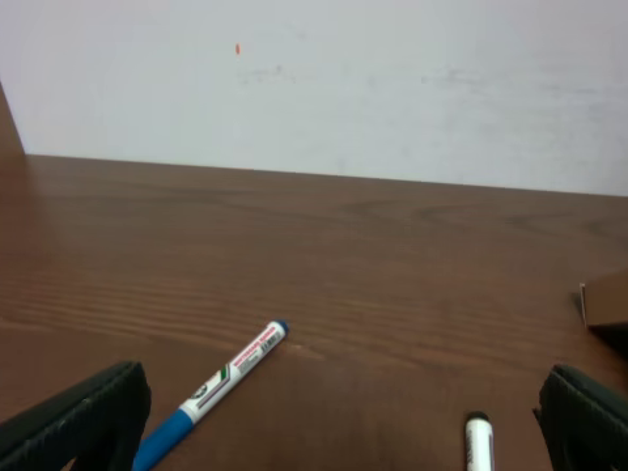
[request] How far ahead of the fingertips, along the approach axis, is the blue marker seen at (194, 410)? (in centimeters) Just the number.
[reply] 12.0
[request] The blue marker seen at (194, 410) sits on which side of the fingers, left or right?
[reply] left
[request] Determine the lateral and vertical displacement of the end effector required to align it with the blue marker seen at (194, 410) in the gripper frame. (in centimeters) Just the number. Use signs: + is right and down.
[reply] -9.2, 14.4
